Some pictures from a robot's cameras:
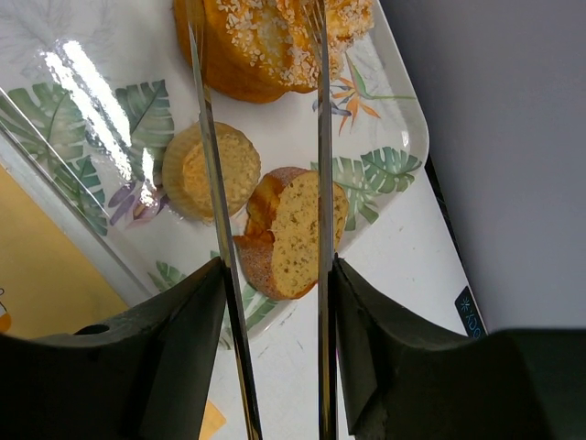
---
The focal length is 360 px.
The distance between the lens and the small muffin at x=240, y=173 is 9.4 in.
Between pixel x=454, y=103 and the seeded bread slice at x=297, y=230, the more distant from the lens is pixel x=454, y=103.
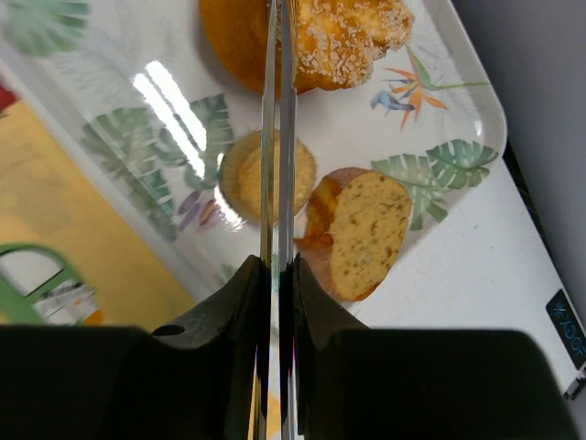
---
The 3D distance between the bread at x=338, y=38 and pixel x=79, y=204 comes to 7.7 in.
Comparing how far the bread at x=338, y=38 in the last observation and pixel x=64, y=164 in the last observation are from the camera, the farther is pixel x=64, y=164 in the last observation.
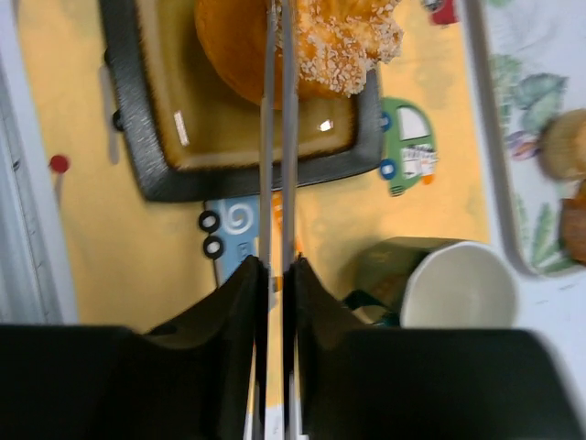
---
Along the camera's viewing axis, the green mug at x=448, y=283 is 10.8 in out.
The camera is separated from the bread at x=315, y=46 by 7.6 in.
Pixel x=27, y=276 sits 10.3 in from the camera.
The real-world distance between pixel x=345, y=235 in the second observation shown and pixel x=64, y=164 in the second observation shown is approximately 7.9 in.
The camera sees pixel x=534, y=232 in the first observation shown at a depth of 14.5 in.
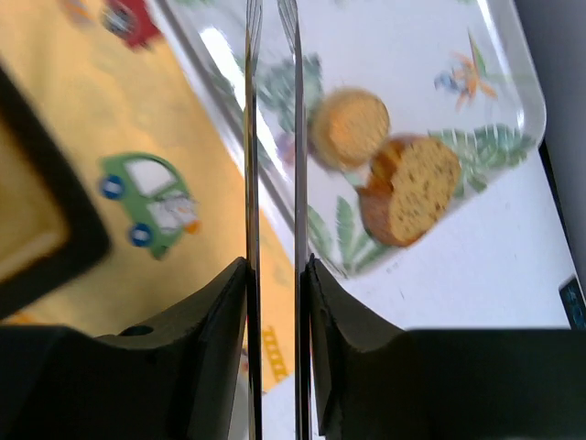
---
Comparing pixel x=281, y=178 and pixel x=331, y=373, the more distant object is pixel x=281, y=178.
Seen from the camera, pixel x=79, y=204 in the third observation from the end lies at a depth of 9.4 in.
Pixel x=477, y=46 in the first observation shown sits 12.5 in from the camera.
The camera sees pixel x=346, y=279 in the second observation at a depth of 10.7 in.
